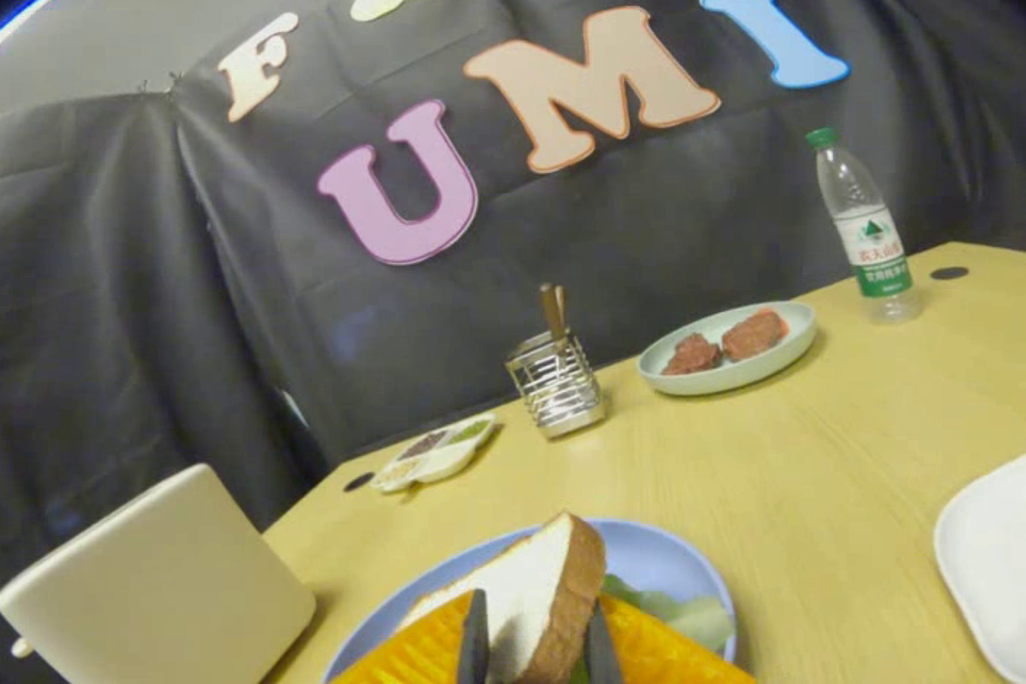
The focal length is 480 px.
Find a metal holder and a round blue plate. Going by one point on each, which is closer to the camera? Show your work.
Metal holder: at (559, 388), depth ≈ 51.8 cm
Round blue plate: at (656, 562), depth ≈ 22.0 cm
Comparison: 22.0 < 51.8
Closer to the camera: round blue plate
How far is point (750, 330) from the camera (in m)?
0.50
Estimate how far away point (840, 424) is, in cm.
29.6
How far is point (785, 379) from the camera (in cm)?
41.1
